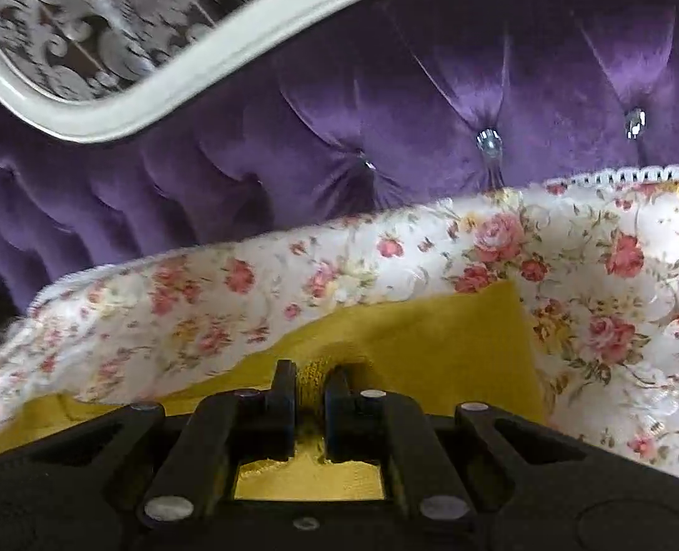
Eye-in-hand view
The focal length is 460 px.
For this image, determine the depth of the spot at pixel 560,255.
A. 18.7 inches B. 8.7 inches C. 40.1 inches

B.

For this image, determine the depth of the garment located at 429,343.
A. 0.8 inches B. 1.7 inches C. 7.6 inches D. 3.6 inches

C.

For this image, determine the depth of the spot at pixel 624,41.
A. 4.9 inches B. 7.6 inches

B.

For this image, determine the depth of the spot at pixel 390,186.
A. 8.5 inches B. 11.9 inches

B.

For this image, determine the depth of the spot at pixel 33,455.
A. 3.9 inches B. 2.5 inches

B.

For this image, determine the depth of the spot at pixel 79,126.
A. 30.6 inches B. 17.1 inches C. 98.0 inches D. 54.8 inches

B.

